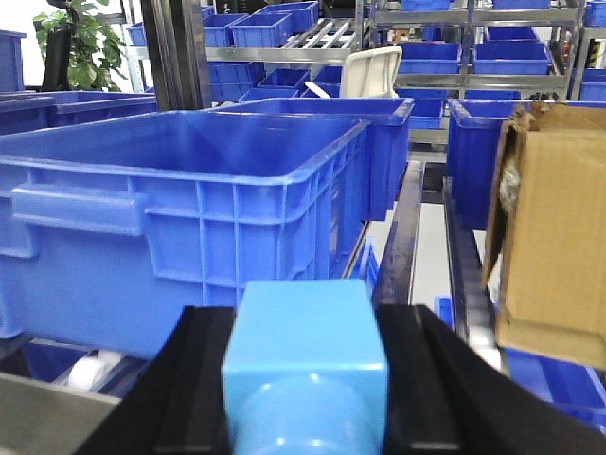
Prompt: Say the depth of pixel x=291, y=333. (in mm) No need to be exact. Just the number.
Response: 91

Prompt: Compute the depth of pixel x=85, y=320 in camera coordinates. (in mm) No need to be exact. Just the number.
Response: 374

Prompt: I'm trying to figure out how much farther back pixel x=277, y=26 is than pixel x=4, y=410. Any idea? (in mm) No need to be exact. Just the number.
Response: 2167

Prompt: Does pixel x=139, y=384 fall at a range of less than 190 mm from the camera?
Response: yes

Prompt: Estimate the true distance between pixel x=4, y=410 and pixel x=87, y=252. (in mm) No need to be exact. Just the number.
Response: 117

